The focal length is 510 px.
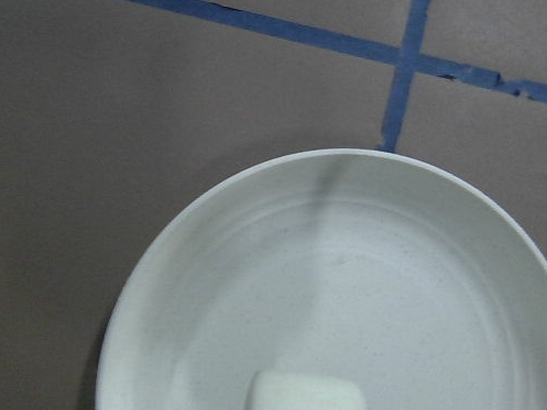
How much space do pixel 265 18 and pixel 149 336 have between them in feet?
0.542

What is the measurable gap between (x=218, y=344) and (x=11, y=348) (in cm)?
9.4

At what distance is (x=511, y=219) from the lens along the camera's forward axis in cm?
22.5

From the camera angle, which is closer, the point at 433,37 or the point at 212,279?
the point at 212,279

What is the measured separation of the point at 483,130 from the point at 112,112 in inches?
7.18

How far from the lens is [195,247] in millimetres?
222

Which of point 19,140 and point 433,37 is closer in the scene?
point 19,140

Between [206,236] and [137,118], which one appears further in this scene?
[137,118]

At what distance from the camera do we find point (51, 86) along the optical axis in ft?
0.822

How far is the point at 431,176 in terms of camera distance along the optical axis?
0.228 metres

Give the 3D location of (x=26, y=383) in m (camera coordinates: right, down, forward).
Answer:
(-0.111, 0.080, 0.225)

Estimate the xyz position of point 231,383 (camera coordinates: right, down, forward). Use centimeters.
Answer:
(-1.9, 8.0, 22.5)

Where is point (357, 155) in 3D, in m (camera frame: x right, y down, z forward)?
(0.036, -0.021, 0.224)

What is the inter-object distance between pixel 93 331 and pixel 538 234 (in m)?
0.216

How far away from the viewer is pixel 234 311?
0.757 ft

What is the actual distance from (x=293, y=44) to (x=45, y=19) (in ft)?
0.407

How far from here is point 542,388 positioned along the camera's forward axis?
0.733ft

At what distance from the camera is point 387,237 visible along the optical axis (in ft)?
0.786

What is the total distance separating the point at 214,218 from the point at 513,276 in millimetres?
135

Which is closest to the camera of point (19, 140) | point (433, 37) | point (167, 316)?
point (167, 316)

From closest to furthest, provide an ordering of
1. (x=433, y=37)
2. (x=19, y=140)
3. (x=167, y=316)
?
(x=167, y=316) < (x=19, y=140) < (x=433, y=37)

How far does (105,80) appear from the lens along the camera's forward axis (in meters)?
0.253

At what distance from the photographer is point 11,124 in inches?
9.68
